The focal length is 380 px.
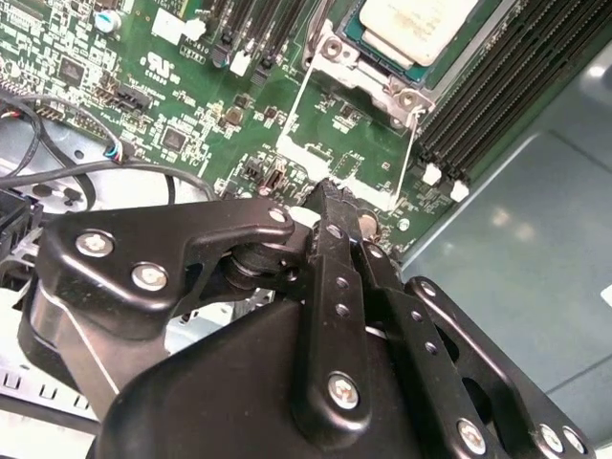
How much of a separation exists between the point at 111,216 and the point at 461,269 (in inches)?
7.21

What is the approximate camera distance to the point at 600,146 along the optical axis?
6.47 inches

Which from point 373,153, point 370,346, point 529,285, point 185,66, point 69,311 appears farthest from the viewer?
point 373,153

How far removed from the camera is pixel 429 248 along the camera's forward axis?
0.240 m

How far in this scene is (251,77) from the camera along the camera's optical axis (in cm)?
17.6

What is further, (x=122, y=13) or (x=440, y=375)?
(x=122, y=13)

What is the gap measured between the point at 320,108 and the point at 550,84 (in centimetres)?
11.8

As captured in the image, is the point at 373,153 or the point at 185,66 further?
the point at 373,153

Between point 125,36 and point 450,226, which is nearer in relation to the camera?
point 125,36

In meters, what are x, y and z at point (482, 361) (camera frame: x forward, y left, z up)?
(0.099, -0.047, -0.035)

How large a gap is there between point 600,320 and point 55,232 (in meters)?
0.168

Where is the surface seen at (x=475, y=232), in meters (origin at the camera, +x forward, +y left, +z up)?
(0.211, -0.096, -0.003)

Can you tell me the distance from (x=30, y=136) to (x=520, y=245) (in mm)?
273

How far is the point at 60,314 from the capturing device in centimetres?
6.6

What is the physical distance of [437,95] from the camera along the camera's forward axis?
19.6cm

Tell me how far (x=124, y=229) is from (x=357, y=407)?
56mm

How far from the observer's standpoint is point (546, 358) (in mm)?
145

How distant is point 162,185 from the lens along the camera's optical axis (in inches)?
9.55

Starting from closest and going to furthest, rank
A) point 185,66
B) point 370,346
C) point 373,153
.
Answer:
point 370,346
point 185,66
point 373,153

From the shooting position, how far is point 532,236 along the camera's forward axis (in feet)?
0.578

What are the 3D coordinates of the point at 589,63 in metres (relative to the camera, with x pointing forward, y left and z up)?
(0.188, -0.143, 0.082)

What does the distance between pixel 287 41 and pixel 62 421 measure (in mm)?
250

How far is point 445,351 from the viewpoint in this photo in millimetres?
86
